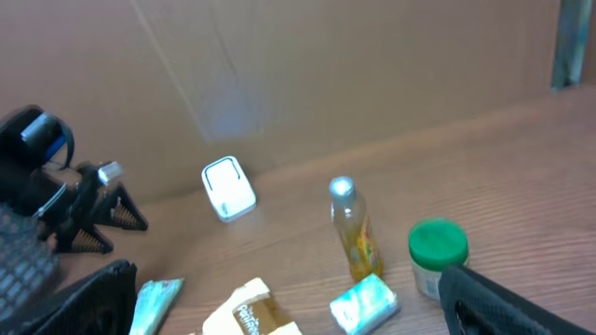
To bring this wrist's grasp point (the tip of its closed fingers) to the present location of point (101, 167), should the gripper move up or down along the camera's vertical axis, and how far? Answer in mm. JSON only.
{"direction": "up", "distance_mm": 32}

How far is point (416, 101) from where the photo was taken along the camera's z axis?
694mm

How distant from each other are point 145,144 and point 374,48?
2.002 ft

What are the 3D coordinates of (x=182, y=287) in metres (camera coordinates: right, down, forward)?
(-0.208, 0.222, 0.551)

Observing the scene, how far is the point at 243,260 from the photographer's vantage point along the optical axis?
557mm

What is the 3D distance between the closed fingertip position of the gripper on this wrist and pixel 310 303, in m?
0.381

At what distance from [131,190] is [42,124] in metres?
0.482

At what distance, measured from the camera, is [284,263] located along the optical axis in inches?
20.40

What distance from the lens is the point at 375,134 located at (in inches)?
29.19

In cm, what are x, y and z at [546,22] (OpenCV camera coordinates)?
(50.0, -28.6, 59.7)

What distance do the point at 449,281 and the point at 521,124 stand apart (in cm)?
68.6

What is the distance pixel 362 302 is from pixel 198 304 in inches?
11.08

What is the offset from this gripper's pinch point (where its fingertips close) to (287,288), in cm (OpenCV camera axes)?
(-1.2, 15.7, 37.9)

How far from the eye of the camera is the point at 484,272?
0.390m

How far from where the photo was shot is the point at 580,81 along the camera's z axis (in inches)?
25.68

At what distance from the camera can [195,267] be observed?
584 millimetres

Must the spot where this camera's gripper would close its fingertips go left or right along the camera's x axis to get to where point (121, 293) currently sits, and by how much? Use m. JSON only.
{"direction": "left", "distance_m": 0.050}

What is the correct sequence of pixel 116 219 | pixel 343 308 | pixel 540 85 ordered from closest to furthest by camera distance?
pixel 343 308 < pixel 116 219 < pixel 540 85

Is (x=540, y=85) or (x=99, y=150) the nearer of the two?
(x=540, y=85)

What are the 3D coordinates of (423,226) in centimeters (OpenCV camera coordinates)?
(16.2, 7.6, 38.1)

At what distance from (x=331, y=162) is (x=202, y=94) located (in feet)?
1.140

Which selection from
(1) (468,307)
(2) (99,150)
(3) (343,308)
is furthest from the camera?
(2) (99,150)

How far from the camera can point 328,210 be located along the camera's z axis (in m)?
0.594

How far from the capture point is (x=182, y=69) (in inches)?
26.65

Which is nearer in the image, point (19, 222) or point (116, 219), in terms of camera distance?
point (116, 219)

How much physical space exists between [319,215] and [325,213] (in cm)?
1.2
